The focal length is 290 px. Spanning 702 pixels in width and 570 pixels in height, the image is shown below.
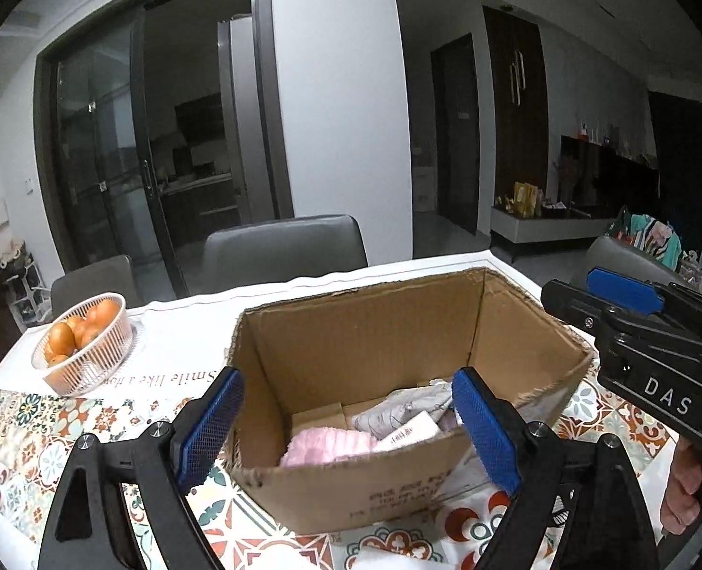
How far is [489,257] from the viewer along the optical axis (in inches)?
24.57

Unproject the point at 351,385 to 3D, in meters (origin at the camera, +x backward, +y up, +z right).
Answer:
(-0.289, -0.103, 0.000)

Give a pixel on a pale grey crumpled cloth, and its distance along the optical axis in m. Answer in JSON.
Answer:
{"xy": [401, 407], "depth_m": 0.241}

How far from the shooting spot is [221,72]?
1135 millimetres

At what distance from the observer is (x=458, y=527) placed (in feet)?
0.57

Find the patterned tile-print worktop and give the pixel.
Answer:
(30, 424)

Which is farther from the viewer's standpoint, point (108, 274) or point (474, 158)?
point (474, 158)

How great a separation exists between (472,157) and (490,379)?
110.41 inches

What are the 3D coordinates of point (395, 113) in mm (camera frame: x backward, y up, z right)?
(-1181, 801, 210)

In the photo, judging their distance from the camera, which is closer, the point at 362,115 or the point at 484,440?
the point at 484,440

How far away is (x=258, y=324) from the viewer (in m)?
0.23

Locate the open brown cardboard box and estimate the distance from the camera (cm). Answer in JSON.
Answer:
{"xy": [366, 329], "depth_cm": 25.8}

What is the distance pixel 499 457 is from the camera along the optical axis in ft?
0.22

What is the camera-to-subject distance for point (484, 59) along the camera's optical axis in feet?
5.77

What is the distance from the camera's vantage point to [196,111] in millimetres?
2580

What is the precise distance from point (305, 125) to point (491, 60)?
186.2 cm

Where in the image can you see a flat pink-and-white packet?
(409, 431)

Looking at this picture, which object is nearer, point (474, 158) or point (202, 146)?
point (474, 158)

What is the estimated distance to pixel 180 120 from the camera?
2.59 metres

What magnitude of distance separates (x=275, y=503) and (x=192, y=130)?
370.0cm

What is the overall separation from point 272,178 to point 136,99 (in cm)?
90.4
